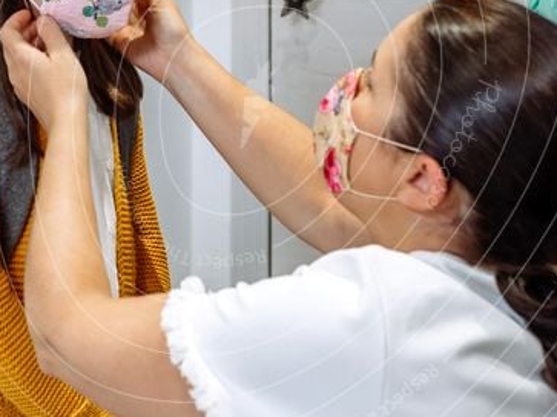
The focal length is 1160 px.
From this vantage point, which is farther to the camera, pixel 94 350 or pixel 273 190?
pixel 273 190

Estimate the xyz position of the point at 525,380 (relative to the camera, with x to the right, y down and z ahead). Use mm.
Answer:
(192, 134, 913)

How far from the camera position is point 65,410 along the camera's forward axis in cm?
105

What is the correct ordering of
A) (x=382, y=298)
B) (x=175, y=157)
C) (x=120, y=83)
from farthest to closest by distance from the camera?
1. (x=175, y=157)
2. (x=120, y=83)
3. (x=382, y=298)

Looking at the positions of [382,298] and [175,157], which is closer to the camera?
[382,298]

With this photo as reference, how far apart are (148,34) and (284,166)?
18 cm

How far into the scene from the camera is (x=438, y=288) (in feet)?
2.82

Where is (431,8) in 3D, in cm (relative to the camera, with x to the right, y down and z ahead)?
(12, -15, 88)

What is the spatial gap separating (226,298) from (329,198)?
0.29m

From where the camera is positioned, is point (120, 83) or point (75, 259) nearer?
point (75, 259)

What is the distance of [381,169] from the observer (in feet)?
3.01

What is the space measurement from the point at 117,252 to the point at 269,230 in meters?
0.24

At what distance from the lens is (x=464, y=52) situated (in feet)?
2.79

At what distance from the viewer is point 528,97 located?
33.0 inches

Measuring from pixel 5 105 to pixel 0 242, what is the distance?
12 centimetres

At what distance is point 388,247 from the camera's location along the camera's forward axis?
0.97m

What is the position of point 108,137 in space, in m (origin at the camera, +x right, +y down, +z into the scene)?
(-0.16, -0.07, 1.07)

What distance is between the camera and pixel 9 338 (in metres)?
1.02

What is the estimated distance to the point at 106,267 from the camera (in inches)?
40.7

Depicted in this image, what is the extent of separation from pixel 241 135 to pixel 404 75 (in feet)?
0.94

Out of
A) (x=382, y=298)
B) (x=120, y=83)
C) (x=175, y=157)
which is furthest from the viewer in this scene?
(x=175, y=157)

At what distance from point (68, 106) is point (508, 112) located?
356 millimetres

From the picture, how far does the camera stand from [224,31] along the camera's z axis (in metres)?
1.26
